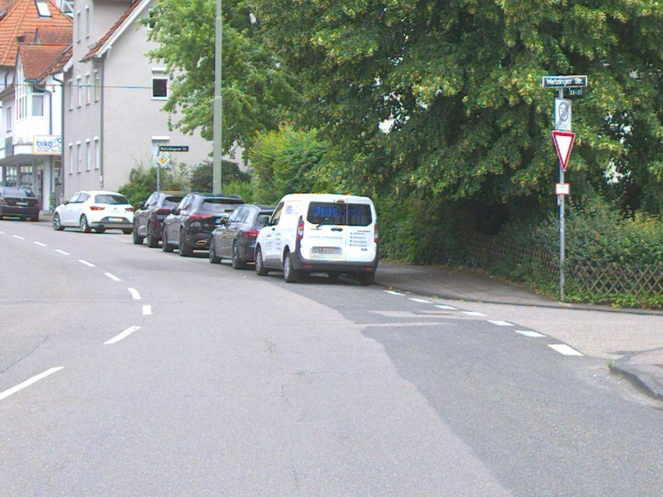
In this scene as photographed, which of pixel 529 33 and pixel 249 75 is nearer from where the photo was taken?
pixel 529 33

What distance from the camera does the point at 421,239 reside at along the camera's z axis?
2054 inches

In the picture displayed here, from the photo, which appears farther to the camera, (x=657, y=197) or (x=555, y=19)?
(x=657, y=197)

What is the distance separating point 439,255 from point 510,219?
11.0 ft

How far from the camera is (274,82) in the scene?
78.5 metres

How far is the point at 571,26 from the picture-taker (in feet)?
141

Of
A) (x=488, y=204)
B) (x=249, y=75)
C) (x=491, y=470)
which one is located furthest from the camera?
(x=249, y=75)

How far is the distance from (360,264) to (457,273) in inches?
177

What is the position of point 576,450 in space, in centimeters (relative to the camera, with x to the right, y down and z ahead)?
(157, 129, 1422)

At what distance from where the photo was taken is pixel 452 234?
160 ft

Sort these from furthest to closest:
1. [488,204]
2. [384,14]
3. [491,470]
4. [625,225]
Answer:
[488,204] > [384,14] > [625,225] > [491,470]

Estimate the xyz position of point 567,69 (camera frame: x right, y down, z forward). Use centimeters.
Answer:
(457, -343, 4263)

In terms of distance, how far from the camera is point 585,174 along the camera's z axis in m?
40.8

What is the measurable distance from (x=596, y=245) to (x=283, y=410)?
2487cm

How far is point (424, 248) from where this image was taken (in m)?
51.6

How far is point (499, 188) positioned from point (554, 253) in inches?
65.1

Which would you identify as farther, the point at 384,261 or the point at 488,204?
the point at 488,204

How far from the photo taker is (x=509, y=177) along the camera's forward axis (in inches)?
1753

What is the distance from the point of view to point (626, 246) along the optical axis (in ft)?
133

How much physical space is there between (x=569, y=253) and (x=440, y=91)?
3962 millimetres

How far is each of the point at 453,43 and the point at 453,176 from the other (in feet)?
11.8

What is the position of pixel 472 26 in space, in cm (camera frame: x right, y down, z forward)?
(273, -427, 4275)

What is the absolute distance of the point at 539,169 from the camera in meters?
43.7
